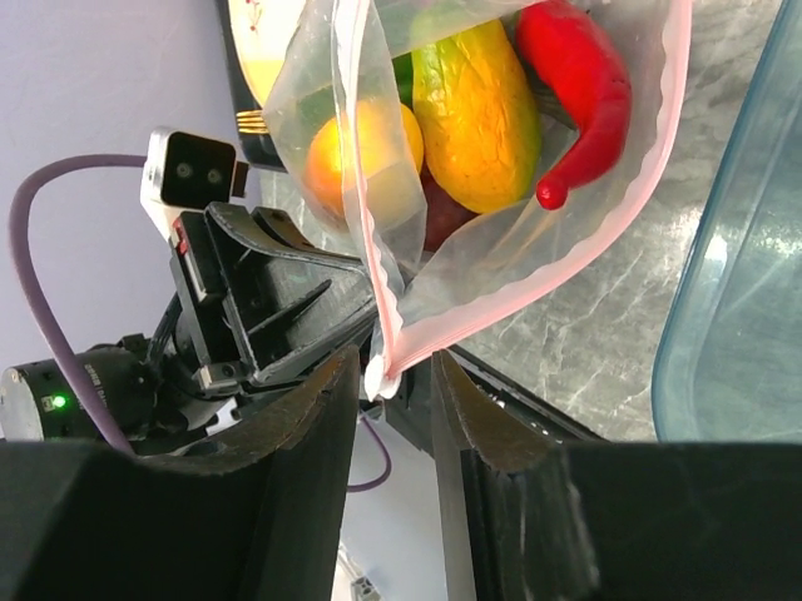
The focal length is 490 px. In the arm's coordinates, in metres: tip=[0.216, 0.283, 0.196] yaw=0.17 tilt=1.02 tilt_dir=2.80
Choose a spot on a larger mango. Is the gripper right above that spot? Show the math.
Larger mango: pixel (474, 107)
Spot straight below the gripper: (508, 316)
Error right in the picture ≈ -0.078 m
Error up in the picture ≈ 0.062 m
Picture right, in the arm's axes = (cos(yaw), sin(yaw)) = (cos(0.17), sin(0.17)) = (0.986, 0.169)
Picture up, in the arm's axes = (-sin(yaw), cos(yaw)) = (-0.169, 0.986)
Move = error right × picture right + error up × picture up = -0.078 × (0.986, 0.169) + 0.062 × (-0.169, 0.986) = (-0.087, 0.048) m
Target = tip + move = (0.216, 0.283) + (-0.087, 0.048) = (0.129, 0.331) m
Length of the move = √((-0.087)² + 0.048²) = 0.099 m
Lined up (within 0.02 m)? 0.099 ≥ 0.02, so no
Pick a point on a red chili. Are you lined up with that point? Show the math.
Red chili: pixel (569, 50)
Spot straight below the gripper: (508, 316)
Error right in the picture ≈ -0.046 m, after correcting for the viewing angle (in raw pixels, the point is right of the landing spot)
Error up in the picture ≈ 0.086 m
Picture right, in the arm's axes = (cos(yaw), sin(yaw)) = (cos(0.17), sin(0.17)) = (0.986, 0.169)
Picture up, in the arm's axes = (-sin(yaw), cos(yaw)) = (-0.169, 0.986)
Move = error right × picture right + error up × picture up = -0.046 × (0.986, 0.169) + 0.086 × (-0.169, 0.986) = (-0.060, 0.077) m
Target = tip + move = (0.216, 0.283) + (-0.060, 0.077) = (0.156, 0.360) m
Length of the move = √((-0.060)² + 0.077²) = 0.098 m
Lined up (within 0.02 m)? 0.098 ≥ 0.02, so no
